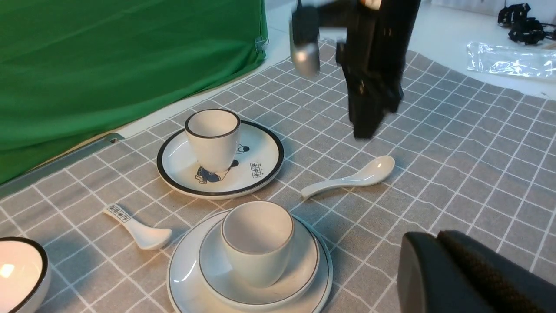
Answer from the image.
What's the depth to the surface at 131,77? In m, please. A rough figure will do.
0.67 meters
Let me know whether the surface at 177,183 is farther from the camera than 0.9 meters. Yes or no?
no
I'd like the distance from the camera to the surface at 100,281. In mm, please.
440 millimeters
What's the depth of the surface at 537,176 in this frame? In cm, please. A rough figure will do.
59 centimeters
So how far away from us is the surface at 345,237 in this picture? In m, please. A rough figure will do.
0.50 meters
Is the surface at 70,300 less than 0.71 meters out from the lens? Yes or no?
yes
